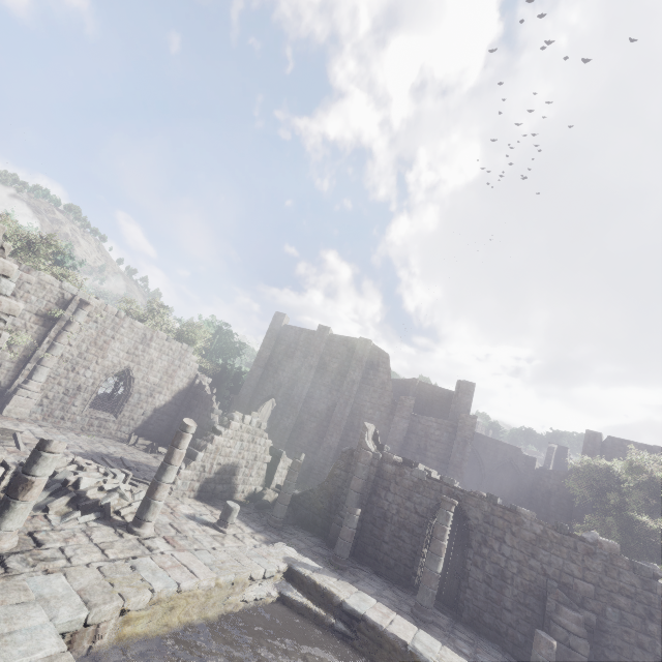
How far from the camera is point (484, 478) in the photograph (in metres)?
33.8

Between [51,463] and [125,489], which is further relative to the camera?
[125,489]

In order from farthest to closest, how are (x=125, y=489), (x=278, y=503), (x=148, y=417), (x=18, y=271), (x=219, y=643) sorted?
(x=148, y=417), (x=278, y=503), (x=125, y=489), (x=18, y=271), (x=219, y=643)

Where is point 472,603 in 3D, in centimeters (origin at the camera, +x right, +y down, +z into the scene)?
(547, 1056, 1283)

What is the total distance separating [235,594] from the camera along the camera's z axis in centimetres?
884

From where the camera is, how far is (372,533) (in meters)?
15.5

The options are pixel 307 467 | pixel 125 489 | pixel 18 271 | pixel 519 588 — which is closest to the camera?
pixel 18 271

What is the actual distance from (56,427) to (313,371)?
18578mm

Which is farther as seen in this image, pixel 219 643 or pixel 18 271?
pixel 18 271

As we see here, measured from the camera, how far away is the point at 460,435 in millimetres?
26344

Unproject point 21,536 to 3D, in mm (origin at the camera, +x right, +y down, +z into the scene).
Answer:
(-7122, 4720, 7609)

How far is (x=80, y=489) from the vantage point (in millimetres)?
10047

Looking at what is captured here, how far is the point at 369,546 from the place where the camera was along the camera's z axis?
1530 centimetres

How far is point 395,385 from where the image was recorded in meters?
38.6

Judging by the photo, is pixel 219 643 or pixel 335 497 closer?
pixel 219 643

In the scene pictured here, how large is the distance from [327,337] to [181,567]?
80.4 ft

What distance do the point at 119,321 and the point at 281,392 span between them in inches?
596

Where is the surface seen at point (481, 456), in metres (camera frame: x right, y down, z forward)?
(15.67, 13.09, 34.47)

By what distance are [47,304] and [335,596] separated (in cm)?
1877

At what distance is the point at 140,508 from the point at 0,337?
5.98m

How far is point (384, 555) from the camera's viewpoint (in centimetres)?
1487

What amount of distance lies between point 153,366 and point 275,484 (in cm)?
1130

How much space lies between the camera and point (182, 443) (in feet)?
34.1
